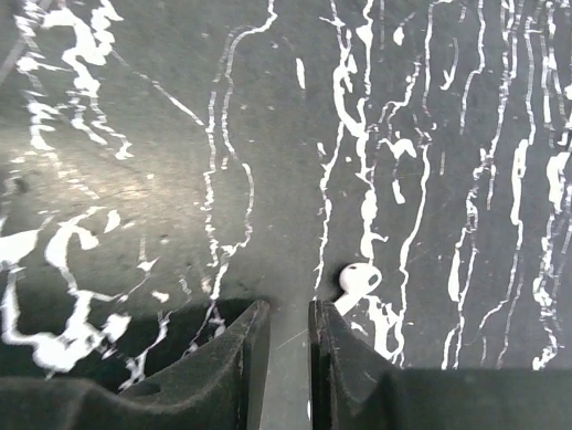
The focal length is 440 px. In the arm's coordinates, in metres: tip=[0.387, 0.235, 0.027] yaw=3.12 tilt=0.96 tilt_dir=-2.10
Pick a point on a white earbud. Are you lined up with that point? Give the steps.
White earbud: at (359, 280)
Where the gripper would land if it went straight down: (269, 302)
Gap right in the picture ≈ 0.037 m
Gap up in the picture ≈ 0.007 m
Picture right, in the arm's axes = (cos(yaw), sin(yaw)) = (cos(3.12), sin(3.12)) = (-1.000, 0.022)
Picture up, in the arm's axes = (-sin(yaw), cos(yaw)) = (-0.022, -1.000)
Move = gap right × picture right + gap up × picture up = 0.037 × (-1.000, 0.022) + 0.007 × (-0.022, -1.000) = (-0.037, -0.006) m
Goal = tip + move = (0.387, 0.235) + (-0.037, -0.006) = (0.350, 0.229) m
Length of the move = √((-0.037)² + (-0.006)²) = 0.037 m
Lined up (within 0.02 m)? 0.037 ≥ 0.02, so no
